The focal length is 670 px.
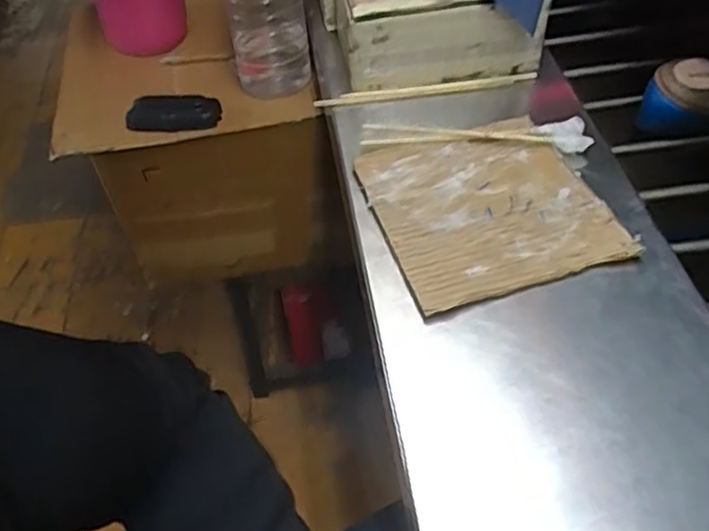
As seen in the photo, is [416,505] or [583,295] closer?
[416,505]

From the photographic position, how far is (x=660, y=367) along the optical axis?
0.47 meters

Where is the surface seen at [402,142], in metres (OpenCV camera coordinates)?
(0.043, -0.113, 0.611)

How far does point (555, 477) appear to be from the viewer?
424mm

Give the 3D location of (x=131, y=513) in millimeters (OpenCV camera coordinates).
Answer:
(-107, 118, 319)

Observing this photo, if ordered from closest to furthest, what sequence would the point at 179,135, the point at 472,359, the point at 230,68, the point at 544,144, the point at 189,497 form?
the point at 189,497 → the point at 472,359 → the point at 544,144 → the point at 179,135 → the point at 230,68

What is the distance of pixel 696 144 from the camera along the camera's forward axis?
658 mm

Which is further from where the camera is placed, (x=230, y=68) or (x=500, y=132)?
(x=230, y=68)

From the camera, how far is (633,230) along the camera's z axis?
55.1 centimetres

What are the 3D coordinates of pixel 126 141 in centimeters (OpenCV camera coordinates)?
(-27.0, -14.7, 76.7)

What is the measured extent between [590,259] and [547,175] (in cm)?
9.3

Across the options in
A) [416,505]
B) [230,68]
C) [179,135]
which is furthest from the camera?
[230,68]

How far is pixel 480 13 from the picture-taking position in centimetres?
62.8

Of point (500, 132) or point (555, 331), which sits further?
point (500, 132)

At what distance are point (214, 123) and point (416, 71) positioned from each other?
0.832 feet

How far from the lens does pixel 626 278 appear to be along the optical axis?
52.0 cm

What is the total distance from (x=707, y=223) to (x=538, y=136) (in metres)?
0.17

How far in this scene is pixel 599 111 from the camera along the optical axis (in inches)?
27.57

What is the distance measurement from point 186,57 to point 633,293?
65.0 cm

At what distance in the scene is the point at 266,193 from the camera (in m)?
0.86

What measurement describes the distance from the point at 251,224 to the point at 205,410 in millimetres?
581

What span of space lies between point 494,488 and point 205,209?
58.2 centimetres

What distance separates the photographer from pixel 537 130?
0.61m
